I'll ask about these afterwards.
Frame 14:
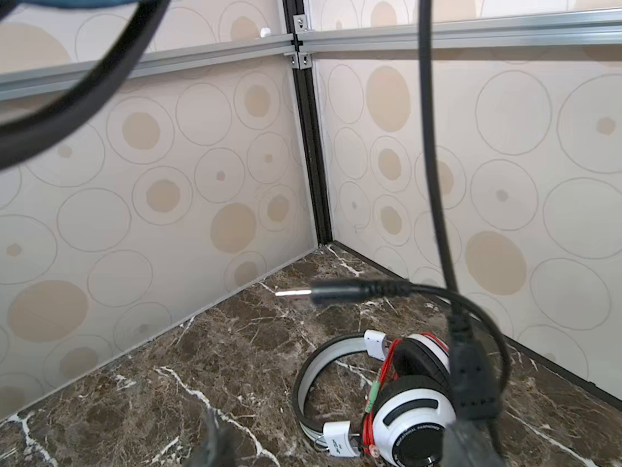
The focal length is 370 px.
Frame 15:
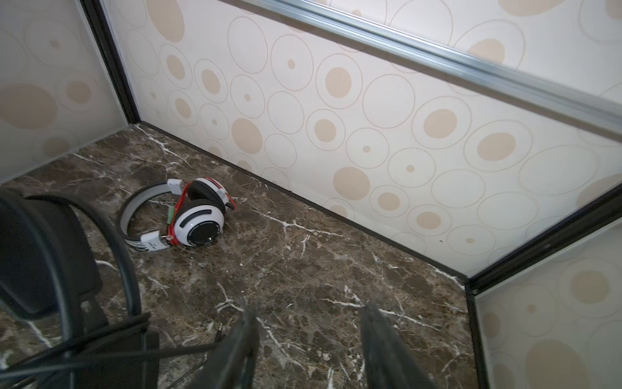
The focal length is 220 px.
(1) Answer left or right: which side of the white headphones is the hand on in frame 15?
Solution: right
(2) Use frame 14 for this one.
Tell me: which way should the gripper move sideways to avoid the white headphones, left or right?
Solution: left
